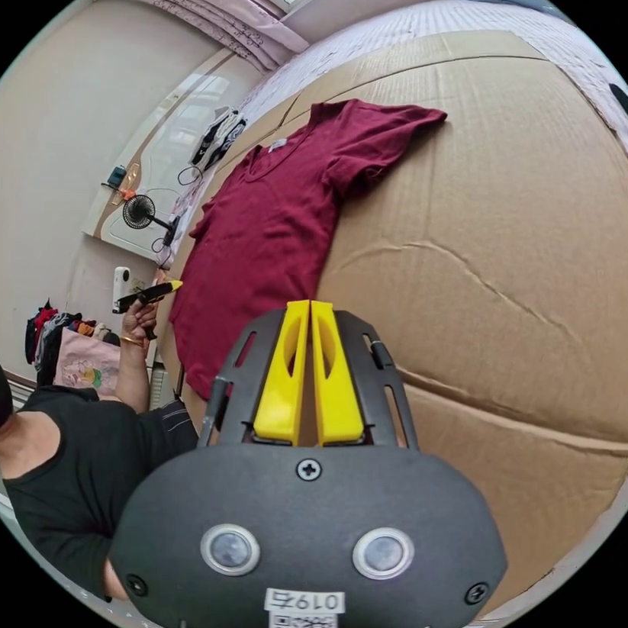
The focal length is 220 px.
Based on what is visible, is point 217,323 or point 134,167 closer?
point 217,323

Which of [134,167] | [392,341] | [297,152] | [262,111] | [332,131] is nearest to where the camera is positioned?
[392,341]

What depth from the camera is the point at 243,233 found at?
0.314 meters

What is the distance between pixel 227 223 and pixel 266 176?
119 mm

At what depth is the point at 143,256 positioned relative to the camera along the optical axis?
0.979 metres

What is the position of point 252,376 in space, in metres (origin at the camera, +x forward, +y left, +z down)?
(0.075, 0.022, 0.023)

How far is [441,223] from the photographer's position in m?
0.129

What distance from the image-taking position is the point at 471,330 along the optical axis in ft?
0.347

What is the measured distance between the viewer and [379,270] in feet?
0.508

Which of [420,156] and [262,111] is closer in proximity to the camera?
[420,156]

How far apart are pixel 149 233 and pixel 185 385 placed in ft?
3.585

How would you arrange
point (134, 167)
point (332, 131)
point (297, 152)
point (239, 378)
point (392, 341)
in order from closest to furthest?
point (239, 378) → point (392, 341) → point (332, 131) → point (297, 152) → point (134, 167)

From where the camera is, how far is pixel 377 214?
166 millimetres

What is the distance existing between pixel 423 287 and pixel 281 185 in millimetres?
259

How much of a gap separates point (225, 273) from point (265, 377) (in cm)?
28.4

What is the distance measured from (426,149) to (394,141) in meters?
0.034

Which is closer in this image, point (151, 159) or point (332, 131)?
point (332, 131)

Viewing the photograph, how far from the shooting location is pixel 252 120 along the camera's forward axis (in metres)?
0.703

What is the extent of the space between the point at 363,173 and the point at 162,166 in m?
1.392

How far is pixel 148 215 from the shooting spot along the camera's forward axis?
0.765 meters

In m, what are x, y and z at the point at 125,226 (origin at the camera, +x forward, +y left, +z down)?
(0.857, 1.066, -0.486)

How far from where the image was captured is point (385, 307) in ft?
0.478

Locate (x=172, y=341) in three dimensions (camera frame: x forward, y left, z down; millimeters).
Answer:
(464, 354, 72)
